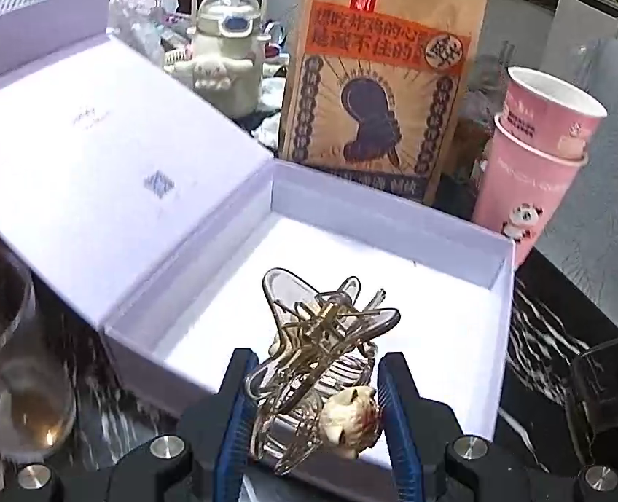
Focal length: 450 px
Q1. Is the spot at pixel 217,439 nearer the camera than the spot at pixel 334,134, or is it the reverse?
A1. The spot at pixel 217,439.

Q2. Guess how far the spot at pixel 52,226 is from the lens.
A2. Roughly 24.7 centimeters.

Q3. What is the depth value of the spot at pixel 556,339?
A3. Roughly 33.8 centimeters.

